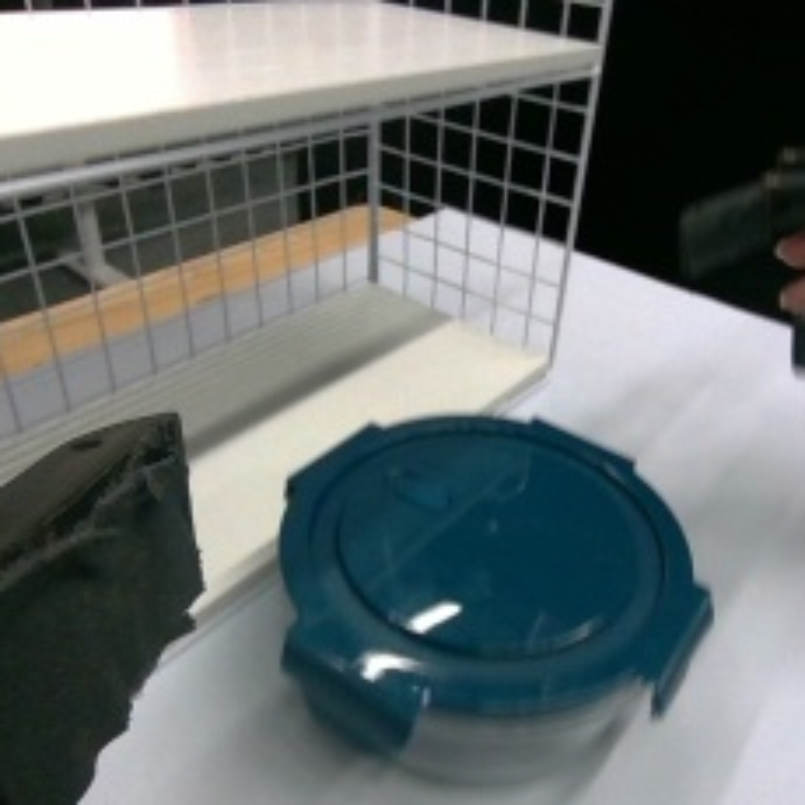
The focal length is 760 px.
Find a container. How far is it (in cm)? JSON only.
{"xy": [491, 568], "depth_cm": 25.9}
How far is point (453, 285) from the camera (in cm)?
57.9
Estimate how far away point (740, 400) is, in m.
0.497
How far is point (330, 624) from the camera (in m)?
0.233
